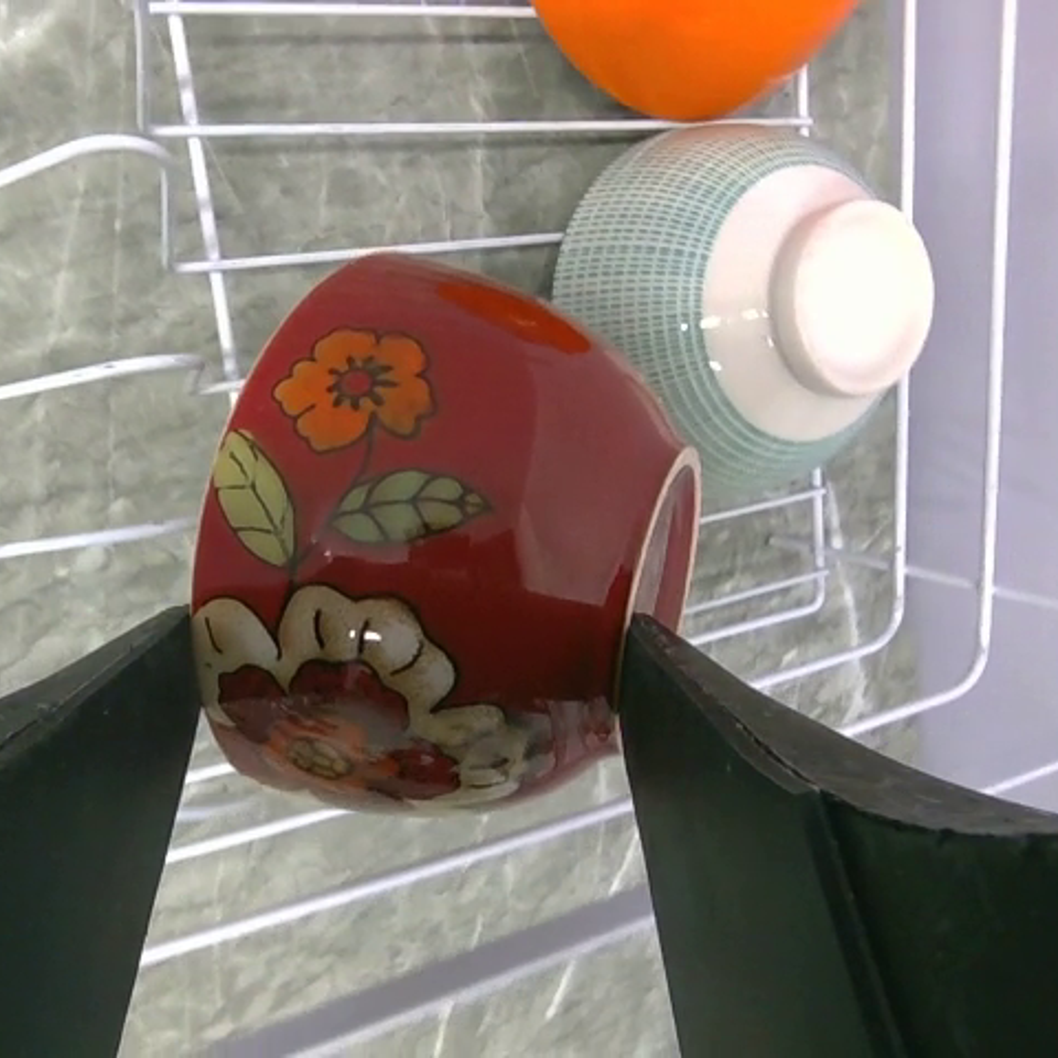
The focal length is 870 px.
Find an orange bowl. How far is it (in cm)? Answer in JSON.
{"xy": [682, 60], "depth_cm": 22.8}
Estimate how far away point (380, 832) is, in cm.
28.4
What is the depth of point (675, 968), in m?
0.112
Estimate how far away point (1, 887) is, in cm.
8.3
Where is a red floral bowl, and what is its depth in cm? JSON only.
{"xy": [452, 497], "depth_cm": 13.0}
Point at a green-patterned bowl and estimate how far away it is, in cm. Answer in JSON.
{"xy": [732, 254], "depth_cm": 21.6}
